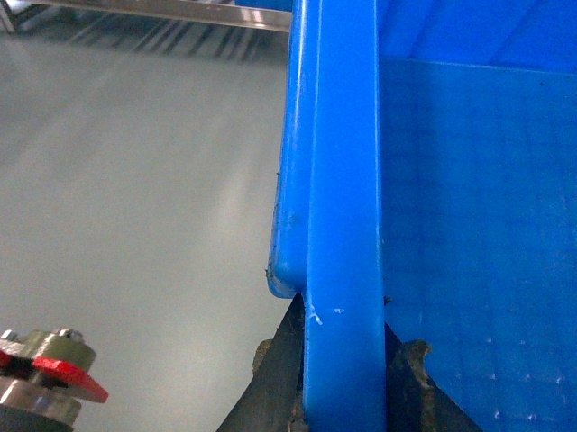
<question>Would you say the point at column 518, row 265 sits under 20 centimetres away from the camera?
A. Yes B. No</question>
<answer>B</answer>
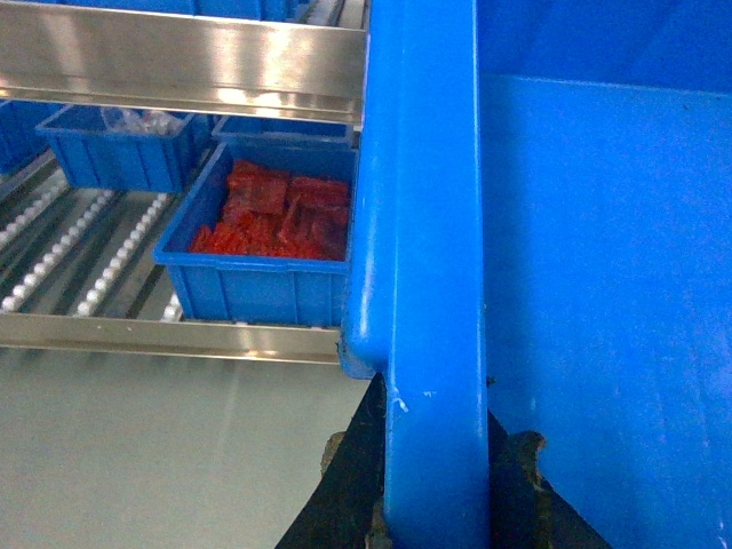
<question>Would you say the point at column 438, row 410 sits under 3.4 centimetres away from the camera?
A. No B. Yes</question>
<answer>A</answer>
